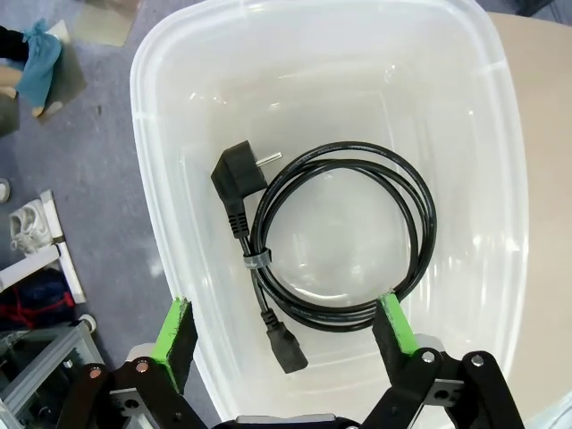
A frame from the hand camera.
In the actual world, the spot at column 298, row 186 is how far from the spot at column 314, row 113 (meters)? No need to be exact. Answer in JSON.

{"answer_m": 0.06}

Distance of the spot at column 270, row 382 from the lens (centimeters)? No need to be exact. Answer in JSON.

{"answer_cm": 29}

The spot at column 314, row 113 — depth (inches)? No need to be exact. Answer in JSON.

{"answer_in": 10}

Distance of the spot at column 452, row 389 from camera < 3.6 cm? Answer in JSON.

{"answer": false}

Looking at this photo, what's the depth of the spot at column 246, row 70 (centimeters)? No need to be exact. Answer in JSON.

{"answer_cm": 22}

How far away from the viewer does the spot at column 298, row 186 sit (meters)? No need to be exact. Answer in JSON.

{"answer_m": 0.24}

